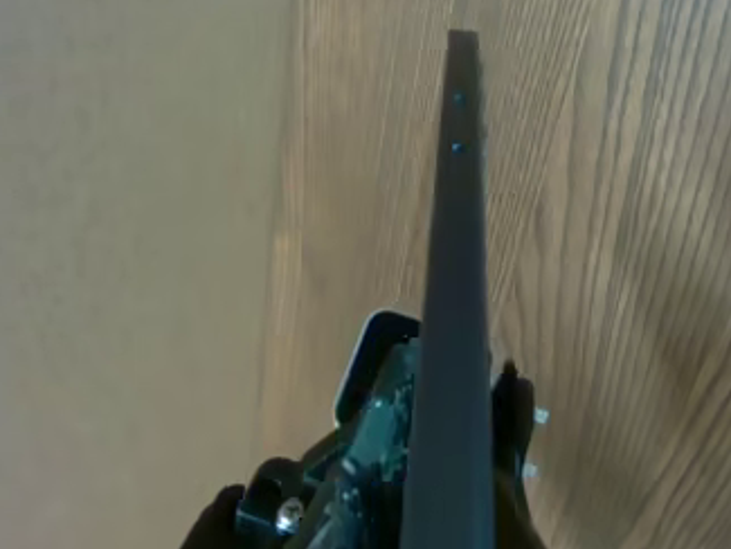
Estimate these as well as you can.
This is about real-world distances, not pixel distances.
**How far are the spot at (509, 147) and the spot at (255, 237) from each other?**
0.290 m

**camera-to-spot at (255, 237) minus camera-to-spot at (576, 325)?**
0.236 m

**Find the distance between the spot at (5, 509) and the camera.**
0.640 m

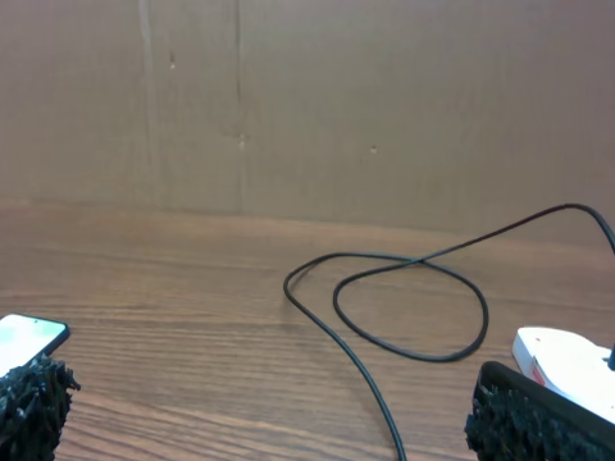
**How far are the spot at (201, 44) and the brown cardboard wall at (254, 103) from each other?**
0.106 m

**camera-to-spot at (229, 206) minus camera-to-spot at (482, 115)?**
0.092 m

**Find the distance between the brown cardboard wall at (254, 103) and the camera.**
0.583 m

